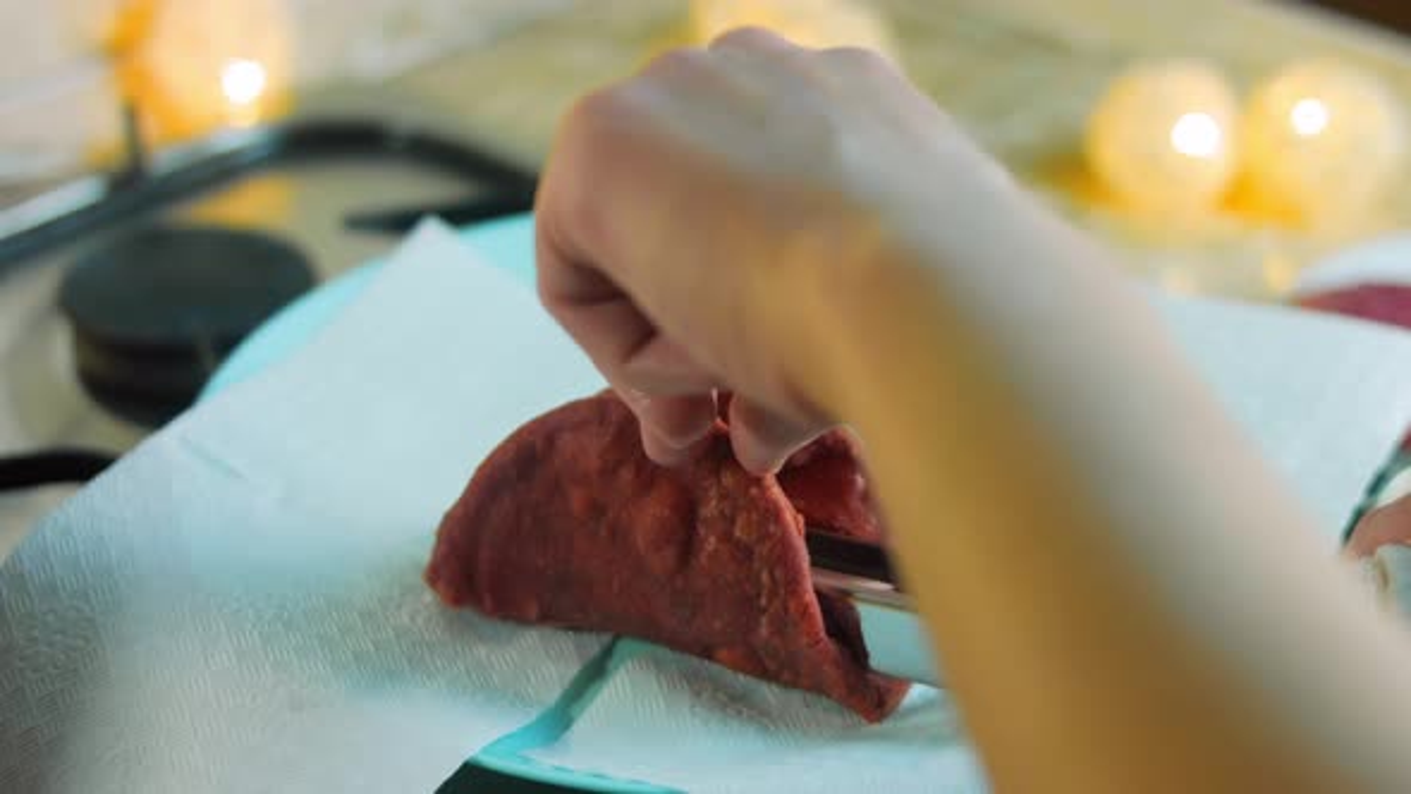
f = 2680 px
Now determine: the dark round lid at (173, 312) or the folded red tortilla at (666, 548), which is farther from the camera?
It would be the dark round lid.
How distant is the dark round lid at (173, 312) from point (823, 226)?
41.3 cm
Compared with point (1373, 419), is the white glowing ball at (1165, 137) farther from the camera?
yep
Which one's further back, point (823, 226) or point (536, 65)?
Point (536, 65) is deeper.
